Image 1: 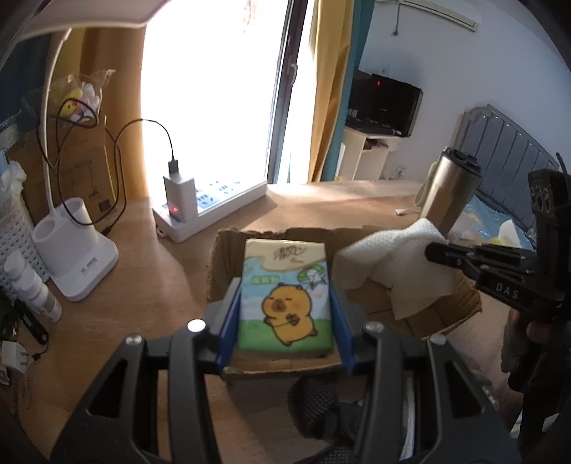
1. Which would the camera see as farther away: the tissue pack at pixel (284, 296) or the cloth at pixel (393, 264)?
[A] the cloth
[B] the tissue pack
[A] the cloth
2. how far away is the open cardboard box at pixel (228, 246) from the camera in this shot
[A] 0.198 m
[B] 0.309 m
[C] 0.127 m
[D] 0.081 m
[A] 0.198 m
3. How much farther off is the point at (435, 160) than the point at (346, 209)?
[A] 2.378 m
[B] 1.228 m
[B] 1.228 m
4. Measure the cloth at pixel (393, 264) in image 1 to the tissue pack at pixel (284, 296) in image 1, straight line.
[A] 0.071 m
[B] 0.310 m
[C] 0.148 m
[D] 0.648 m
[C] 0.148 m
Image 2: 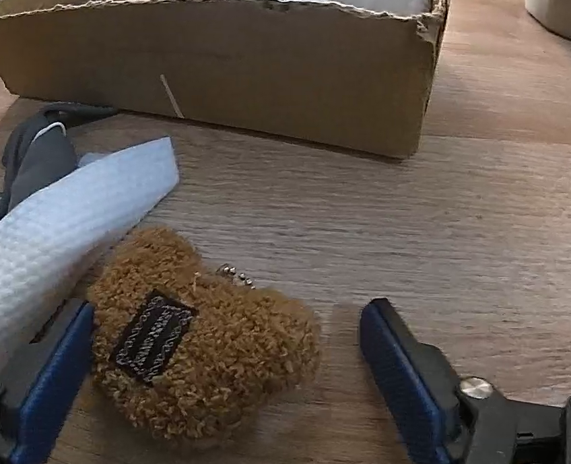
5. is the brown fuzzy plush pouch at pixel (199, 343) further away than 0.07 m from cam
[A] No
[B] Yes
[B] Yes
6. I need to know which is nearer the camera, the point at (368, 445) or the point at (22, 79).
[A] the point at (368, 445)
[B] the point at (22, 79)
[A] the point at (368, 445)
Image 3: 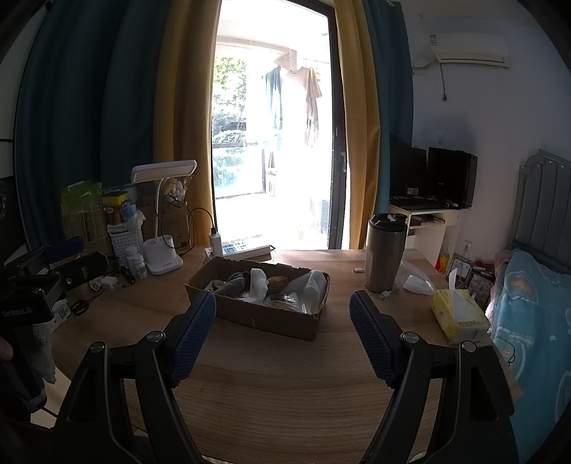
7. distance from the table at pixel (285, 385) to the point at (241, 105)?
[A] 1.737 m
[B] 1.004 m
[A] 1.737 m
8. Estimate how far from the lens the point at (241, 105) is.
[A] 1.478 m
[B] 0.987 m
[A] 1.478 m
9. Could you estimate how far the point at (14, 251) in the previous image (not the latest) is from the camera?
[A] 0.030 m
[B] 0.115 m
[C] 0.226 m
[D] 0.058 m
[B] 0.115 m
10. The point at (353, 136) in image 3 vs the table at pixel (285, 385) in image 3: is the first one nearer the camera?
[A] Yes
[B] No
[B] No
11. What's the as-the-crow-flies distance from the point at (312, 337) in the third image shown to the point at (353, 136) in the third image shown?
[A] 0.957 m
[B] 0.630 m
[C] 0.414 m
[A] 0.957 m
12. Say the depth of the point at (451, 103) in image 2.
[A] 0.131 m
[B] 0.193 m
[B] 0.193 m
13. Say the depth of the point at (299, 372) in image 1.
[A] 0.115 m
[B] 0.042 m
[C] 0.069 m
[A] 0.115 m
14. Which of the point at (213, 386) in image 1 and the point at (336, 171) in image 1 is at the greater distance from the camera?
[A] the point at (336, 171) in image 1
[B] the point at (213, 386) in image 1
[A] the point at (336, 171) in image 1
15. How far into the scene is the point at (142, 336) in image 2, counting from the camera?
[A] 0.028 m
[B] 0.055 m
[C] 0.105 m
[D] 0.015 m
[C] 0.105 m
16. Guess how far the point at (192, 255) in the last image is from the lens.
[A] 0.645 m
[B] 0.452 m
[A] 0.645 m
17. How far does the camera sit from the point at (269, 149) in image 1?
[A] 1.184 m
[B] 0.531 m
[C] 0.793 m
[A] 1.184 m
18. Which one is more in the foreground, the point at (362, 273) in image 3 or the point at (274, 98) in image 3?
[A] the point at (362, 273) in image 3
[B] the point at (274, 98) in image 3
[A] the point at (362, 273) in image 3
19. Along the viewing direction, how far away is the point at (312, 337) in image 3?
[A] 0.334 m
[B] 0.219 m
[A] 0.334 m
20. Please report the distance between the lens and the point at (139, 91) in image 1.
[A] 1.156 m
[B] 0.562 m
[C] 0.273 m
[C] 0.273 m
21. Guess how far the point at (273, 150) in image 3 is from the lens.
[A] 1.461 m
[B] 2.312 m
[A] 1.461 m
